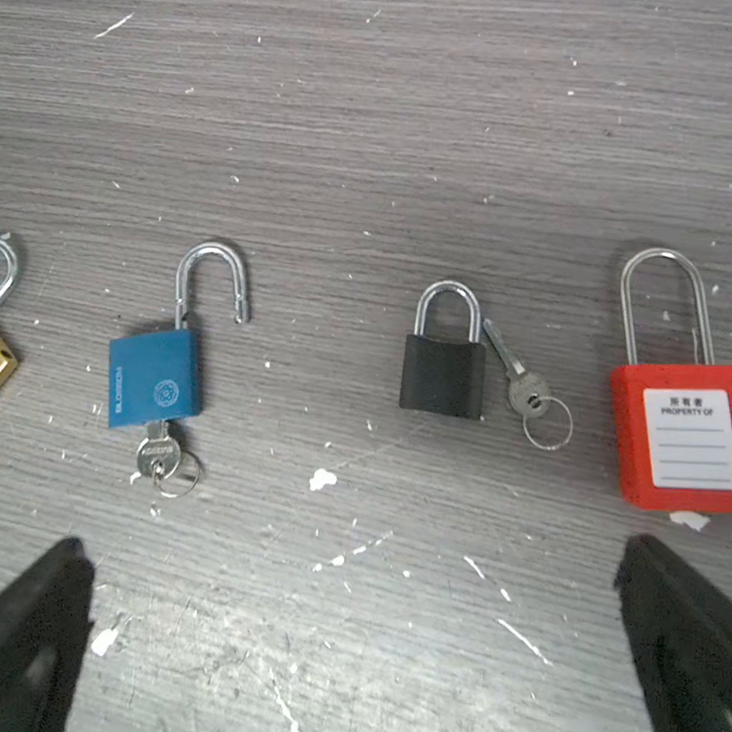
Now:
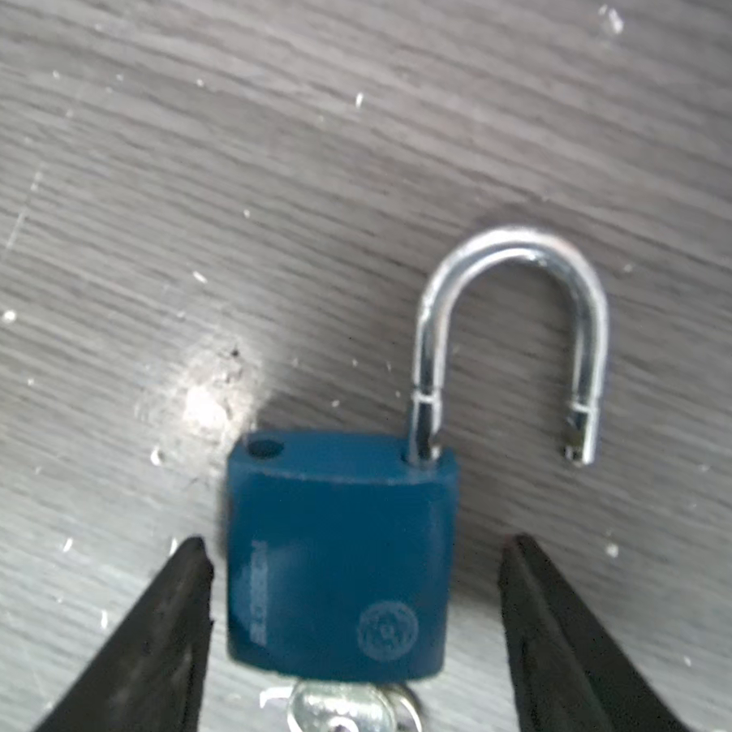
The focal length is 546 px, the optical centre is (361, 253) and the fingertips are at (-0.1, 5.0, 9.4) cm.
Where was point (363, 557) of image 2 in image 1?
[156, 364]
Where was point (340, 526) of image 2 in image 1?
[148, 353]
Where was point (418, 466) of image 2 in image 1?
[179, 328]
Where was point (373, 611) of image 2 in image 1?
[160, 385]
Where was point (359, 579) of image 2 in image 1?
[154, 373]
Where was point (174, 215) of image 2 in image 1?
[98, 270]
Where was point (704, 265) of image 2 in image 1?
[278, 246]
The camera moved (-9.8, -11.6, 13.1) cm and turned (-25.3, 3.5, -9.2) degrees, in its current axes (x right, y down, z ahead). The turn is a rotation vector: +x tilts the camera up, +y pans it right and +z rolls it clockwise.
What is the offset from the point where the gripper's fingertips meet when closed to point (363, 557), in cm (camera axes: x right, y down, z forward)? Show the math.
In image 1: (156, 364)
Lens distortion: small
Without the rotation = (156, 364) rotated by (25.3, -3.5, 9.2) degrees = (116, 80)
Parallax in y = 80 − 557 = -477 px
Pixels from centre = 80 − 253 = -173 px
Depth = (focal length × move down − pixels from centre × move ahead) / parallax = (546 × (-11.6) − (-173) × 13.1) / (-477) = (-6333.6 − (-2266.3)) / (-477) = -4067.3 / (-477) = 8.5 cm
Right of the camera ≈ 0.0 cm
Down from the camera ≈ 4.4 cm
Offset = (right, down, depth) − fingertips = (0.0, 4.4, 8.5) − (-0.1, 5.0, 9.4) = (0.1, -0.6, -0.9) cm
Between the fingers? yes
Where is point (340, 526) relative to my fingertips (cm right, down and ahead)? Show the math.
In image 1: (148, 353)
Lens distortion: small
Without the rotation = (148, 353) rotated by (25.3, -3.5, 9.2) degrees = (107, 67)
Parallax in y = 67 − 526 = -459 px
Pixels from centre = 67 − 253 = -186 px
Depth = (focal length × move down − pixels from centre × move ahead) / parallax = (546 × (-11.6) − (-186) × 13.1) / (-459) = (-6333.6 − (-2436.6)) / (-459) = -3897 / (-459) = 8.5 cm
Right of the camera ≈ -0.3 cm
Down from the camera ≈ 4.0 cm
Offset = (right, down, depth) − fingertips = (-0.3, 4.0, 8.5) − (-0.1, 5.0, 9.4) = (-0.2, -1.0, -0.9) cm
Between the fingers? maybe
